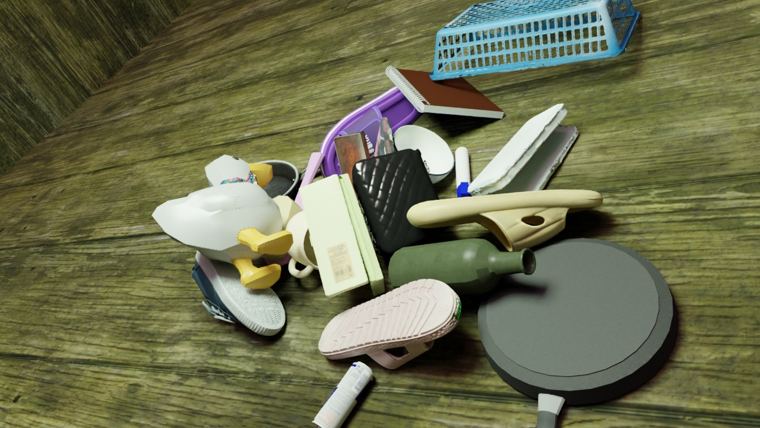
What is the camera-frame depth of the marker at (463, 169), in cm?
92.4
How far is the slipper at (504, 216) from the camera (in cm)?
75.1
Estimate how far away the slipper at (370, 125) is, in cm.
106.9
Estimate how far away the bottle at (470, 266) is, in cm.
71.3
